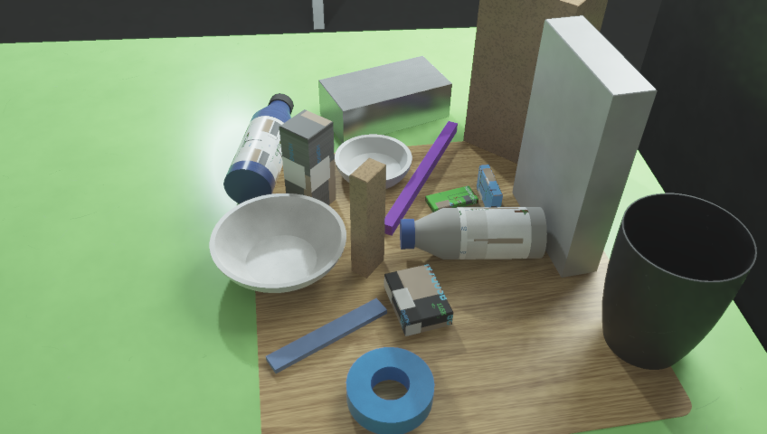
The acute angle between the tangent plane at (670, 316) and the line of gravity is 3°.
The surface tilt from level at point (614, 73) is 0°.
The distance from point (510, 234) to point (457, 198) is 0.107 m.
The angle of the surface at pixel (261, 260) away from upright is 90°.
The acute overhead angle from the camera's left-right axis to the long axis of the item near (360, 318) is 35°.
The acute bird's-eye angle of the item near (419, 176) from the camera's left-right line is 66°.
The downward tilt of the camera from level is 42°.
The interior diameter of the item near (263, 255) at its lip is 0.120 m.
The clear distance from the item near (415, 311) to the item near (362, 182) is 0.019 m.
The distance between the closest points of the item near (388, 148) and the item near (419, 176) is 0.007 m.
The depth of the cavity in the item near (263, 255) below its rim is 0.031 m.
